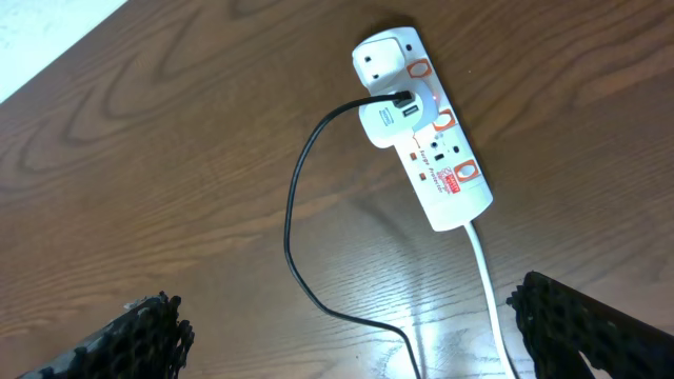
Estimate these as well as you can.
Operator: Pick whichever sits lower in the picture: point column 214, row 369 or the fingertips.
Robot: In the picture, point column 214, row 369 appears lower than the fingertips.
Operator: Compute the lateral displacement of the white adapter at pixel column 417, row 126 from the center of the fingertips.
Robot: For the white adapter at pixel column 417, row 126: 0.074 meters to the right.
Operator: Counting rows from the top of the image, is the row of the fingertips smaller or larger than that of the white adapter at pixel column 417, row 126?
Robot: The row number is larger for the fingertips.
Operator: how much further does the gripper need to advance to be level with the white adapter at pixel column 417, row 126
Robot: Still 0.231 meters.
